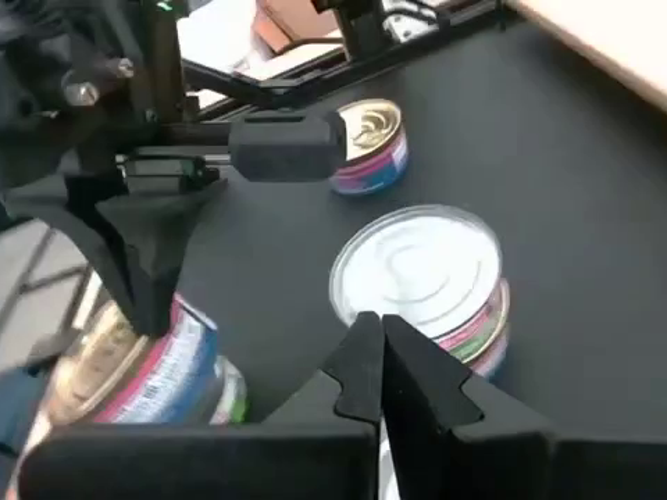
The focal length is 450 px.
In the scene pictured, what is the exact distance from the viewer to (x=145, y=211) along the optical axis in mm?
171

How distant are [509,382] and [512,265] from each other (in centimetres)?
8.1

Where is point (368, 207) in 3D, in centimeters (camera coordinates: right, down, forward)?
(3.0, -3.6, 38.5)

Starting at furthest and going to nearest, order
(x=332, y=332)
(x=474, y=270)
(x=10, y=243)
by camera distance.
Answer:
(x=10, y=243) → (x=332, y=332) → (x=474, y=270)

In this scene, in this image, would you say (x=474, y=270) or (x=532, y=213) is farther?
(x=532, y=213)

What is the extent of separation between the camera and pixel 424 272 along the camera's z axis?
0.221 m

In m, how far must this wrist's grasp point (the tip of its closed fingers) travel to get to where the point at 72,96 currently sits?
0.102

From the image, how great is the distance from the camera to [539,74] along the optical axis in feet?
1.372

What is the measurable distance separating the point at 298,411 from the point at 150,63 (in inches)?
5.77

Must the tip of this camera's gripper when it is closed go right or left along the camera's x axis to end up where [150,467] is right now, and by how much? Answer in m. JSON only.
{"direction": "left", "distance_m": 0.025}

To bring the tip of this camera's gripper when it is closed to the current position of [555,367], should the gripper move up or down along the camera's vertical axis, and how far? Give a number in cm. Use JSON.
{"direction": "down", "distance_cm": 4.4}

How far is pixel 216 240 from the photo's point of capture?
436 mm

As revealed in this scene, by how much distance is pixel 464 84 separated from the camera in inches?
17.84

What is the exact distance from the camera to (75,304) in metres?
0.455

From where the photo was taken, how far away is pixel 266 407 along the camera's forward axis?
29.2 centimetres

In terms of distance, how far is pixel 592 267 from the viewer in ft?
0.893

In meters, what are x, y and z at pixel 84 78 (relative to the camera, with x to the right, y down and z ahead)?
(-0.069, -0.048, 0.126)

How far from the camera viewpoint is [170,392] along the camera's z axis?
0.213m

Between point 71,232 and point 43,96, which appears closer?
point 43,96

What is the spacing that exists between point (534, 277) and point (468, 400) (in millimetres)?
243

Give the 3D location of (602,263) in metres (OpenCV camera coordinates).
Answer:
(0.163, 0.008, 0.271)

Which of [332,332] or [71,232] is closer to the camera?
[71,232]

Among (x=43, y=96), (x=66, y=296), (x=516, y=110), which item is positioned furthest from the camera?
(x=66, y=296)

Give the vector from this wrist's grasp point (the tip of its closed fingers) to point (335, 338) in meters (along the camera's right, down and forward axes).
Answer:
(-0.010, 0.041, 0.199)

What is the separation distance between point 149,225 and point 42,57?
73 mm

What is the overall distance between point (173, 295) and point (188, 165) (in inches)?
2.58

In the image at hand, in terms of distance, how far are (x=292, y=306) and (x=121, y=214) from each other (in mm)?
185
